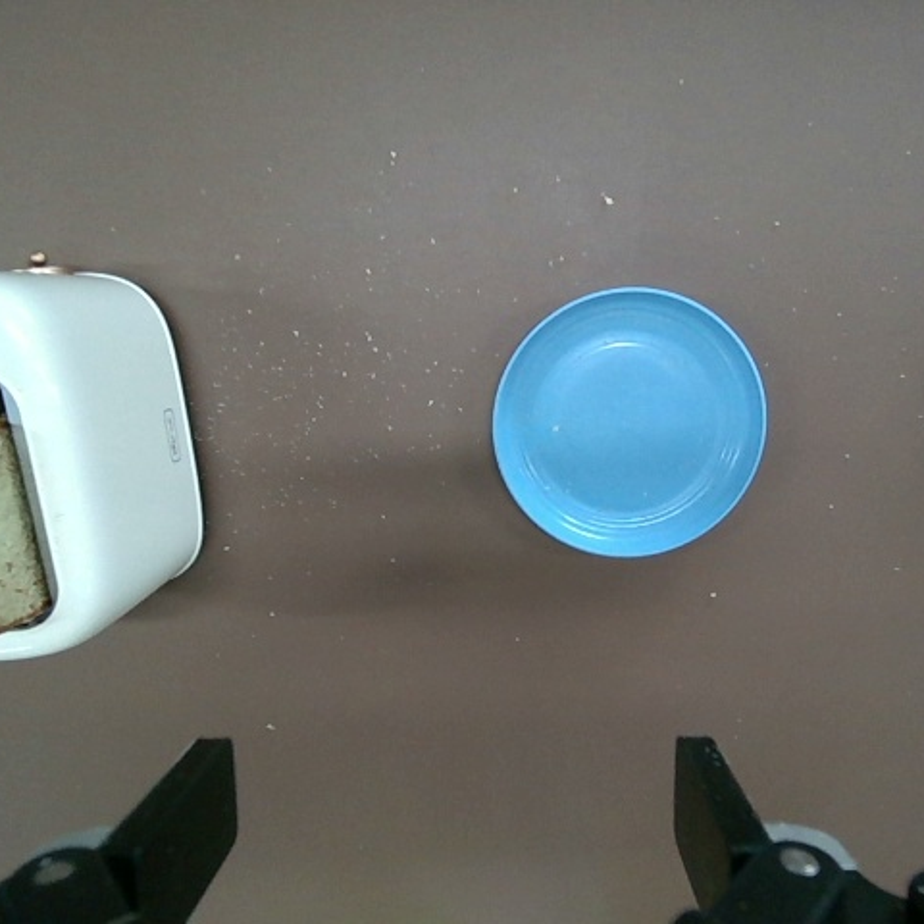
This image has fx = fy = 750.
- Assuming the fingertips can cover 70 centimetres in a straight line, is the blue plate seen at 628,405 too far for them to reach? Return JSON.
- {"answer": false}
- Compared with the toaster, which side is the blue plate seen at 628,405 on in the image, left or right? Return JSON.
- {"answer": "right"}
